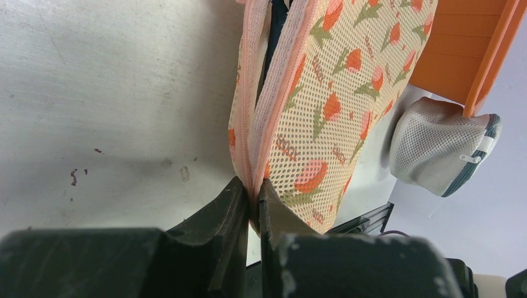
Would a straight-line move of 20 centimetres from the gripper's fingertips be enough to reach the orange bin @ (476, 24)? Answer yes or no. No
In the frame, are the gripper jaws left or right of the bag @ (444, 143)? left
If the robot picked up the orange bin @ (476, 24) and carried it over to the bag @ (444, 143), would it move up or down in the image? down
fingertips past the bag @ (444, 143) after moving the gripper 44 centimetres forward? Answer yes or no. Yes
